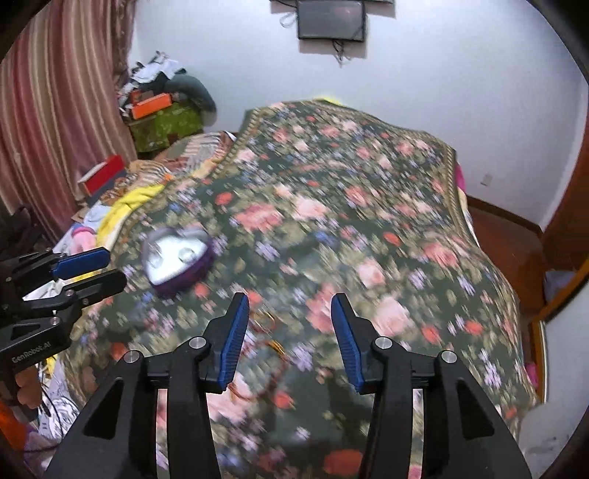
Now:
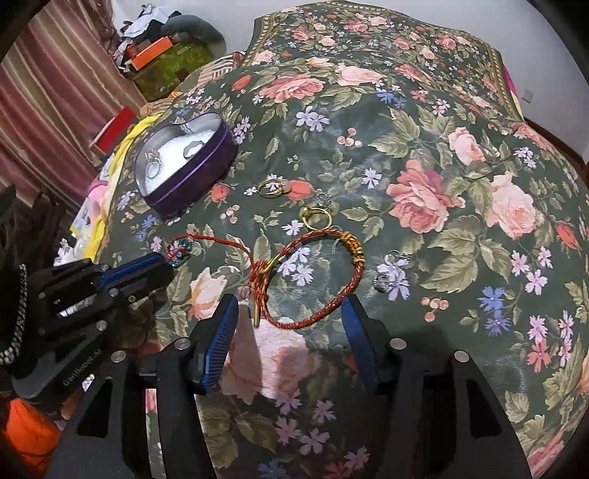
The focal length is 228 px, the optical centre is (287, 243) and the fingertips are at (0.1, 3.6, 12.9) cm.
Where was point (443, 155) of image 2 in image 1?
[351, 281]
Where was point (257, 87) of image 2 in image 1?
[235, 210]
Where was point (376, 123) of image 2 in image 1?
[309, 256]
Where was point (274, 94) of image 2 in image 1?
[246, 221]
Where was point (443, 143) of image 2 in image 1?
[353, 272]
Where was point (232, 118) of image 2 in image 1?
[214, 232]
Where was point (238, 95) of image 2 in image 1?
[220, 210]
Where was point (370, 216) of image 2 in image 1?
[295, 321]
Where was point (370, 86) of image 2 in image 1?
[314, 222]
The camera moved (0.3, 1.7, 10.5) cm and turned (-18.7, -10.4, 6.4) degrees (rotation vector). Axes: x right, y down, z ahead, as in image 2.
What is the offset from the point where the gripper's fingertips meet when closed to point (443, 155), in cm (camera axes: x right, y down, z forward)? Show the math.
Same point in image 1: (351, 281)
Lens distortion: too large to triangulate
Estimated depth: about 13.3 cm
Right of the camera: about 11.8 cm
Down from the camera: about -6.6 cm
Offset = (right, down, depth) - fingertips = (11.8, -6.6, 13.3) - (0.1, 3.6, 12.9) = (11.7, -10.2, 0.4) cm
Between the fingers? no
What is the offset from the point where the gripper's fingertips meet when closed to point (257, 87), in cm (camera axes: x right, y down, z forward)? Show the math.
Same point in image 1: (235, 210)
Lens distortion: too large to triangulate
Estimated depth: about 20.0 cm
Right of the camera: about -3.2 cm
Down from the camera: about -16.6 cm
Offset = (right, down, depth) - fingertips = (-3.2, -16.6, 20.0) - (0.1, 3.6, 12.9) = (-3.3, -20.2, 7.1) cm
Between the fingers? no
